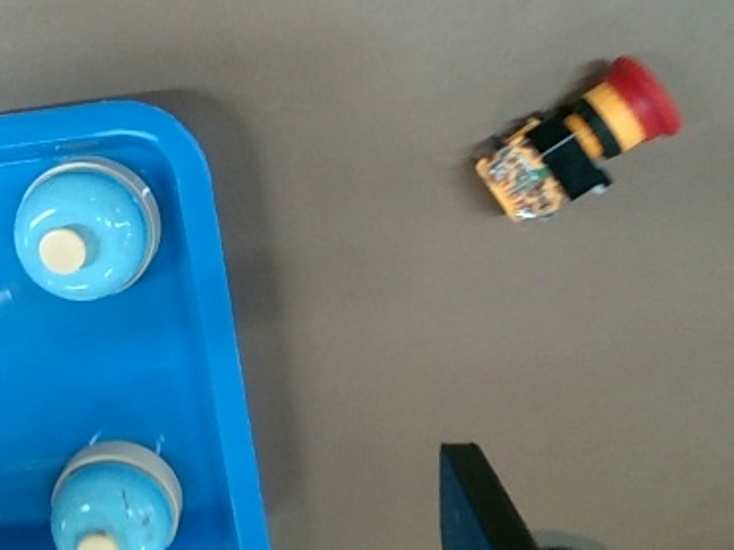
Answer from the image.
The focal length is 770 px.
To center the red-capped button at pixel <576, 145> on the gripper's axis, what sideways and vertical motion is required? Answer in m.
0.137 metres right, then 0.057 metres up
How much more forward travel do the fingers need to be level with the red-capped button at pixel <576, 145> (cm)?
14.9 centimetres
